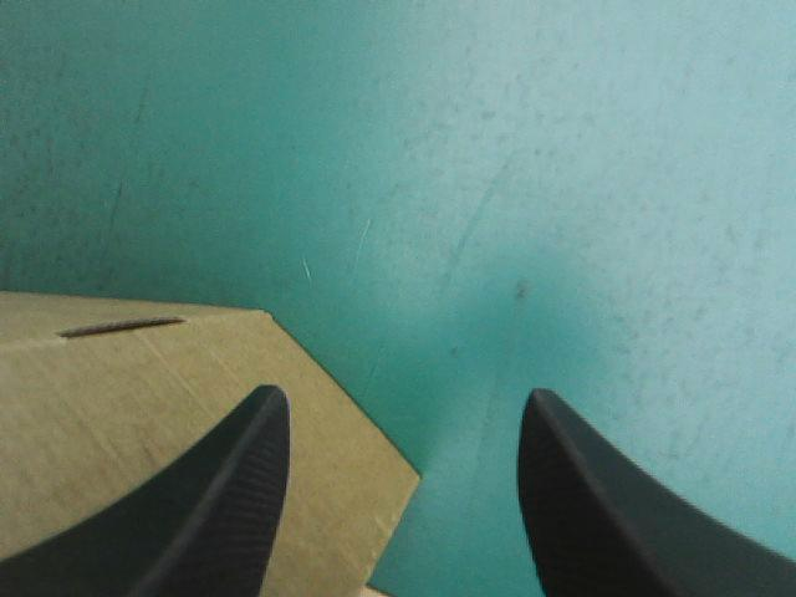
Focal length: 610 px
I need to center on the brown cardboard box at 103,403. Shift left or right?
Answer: Left
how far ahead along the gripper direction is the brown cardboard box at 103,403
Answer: About 1.4 in
